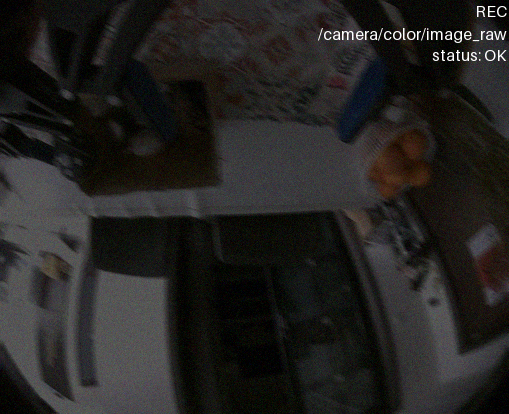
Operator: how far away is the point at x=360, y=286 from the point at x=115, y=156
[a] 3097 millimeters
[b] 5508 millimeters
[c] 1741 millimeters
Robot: c
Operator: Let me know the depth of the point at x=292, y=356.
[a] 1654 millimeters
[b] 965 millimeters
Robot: b
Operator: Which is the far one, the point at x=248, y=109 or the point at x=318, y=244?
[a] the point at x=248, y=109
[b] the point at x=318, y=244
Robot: b
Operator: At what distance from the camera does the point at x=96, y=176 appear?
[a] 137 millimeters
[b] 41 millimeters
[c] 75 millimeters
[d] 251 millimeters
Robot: d
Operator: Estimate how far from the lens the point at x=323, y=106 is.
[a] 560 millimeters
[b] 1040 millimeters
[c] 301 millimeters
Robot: c
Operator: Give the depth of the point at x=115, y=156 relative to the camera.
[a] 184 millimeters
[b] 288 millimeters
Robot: b
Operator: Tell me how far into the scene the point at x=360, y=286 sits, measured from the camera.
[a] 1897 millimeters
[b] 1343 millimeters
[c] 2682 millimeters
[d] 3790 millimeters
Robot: b
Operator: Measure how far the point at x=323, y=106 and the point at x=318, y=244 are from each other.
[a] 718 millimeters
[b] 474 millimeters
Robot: b
